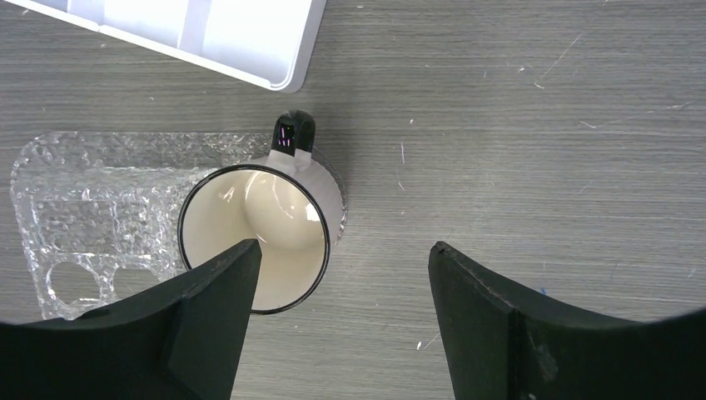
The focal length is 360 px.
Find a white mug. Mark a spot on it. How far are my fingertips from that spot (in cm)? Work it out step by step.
Where the fingertips would meet: pixel (341, 248), depth ≈ 14.9 cm
White mug: pixel (268, 200), depth ≈ 28.7 cm
Ahead = object depth - fingertip depth = 28.7 - 14.9 = 13.8 cm
Right of the fingertips ≈ -6.1 cm
Down from the fingertips ≈ -2.1 cm
Straight-line distance = √(ahead² + right² + down²) = √(13.8² + (-6.1)² + (-2.1)²) = 15.2 cm
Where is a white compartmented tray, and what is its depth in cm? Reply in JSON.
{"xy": [246, 37], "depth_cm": 27.1}
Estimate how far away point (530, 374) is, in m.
0.068
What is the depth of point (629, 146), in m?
0.269
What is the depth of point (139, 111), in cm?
29.2
